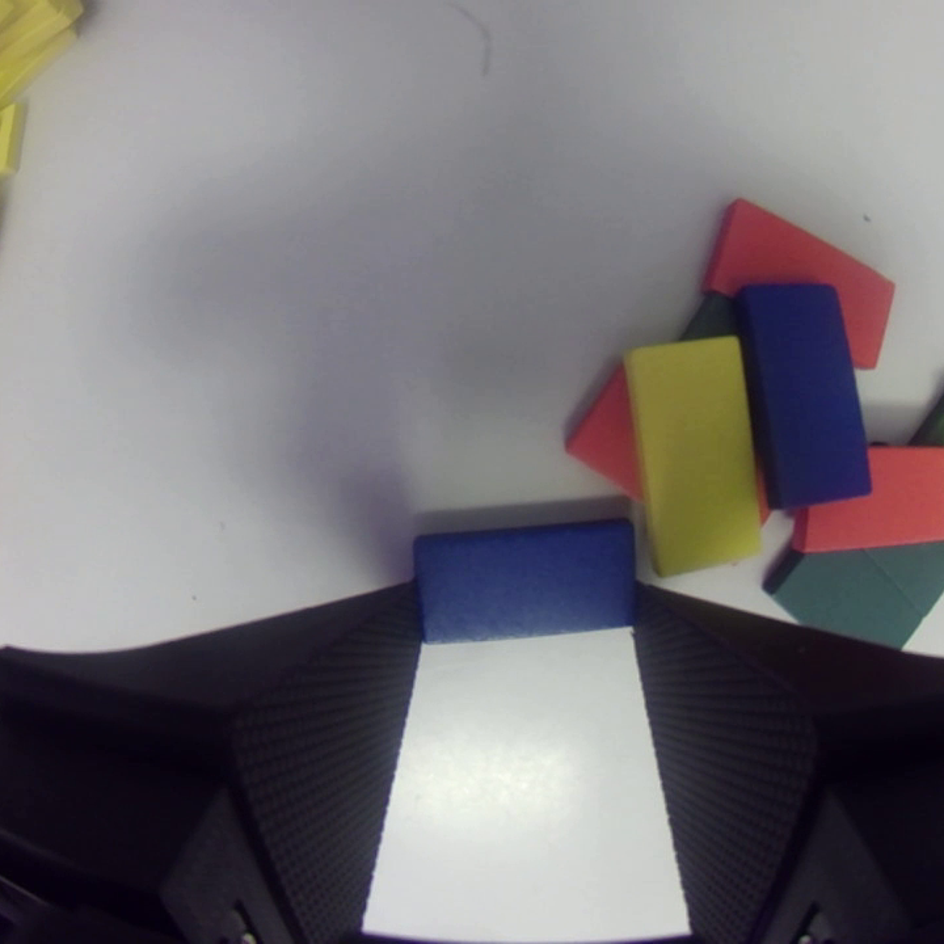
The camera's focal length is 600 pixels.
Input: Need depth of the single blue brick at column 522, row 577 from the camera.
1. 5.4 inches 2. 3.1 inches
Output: 1.
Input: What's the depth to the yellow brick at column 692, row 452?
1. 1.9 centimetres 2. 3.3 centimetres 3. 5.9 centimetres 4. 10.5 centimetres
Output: 4.
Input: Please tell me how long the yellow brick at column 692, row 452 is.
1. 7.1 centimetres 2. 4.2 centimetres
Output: 2.
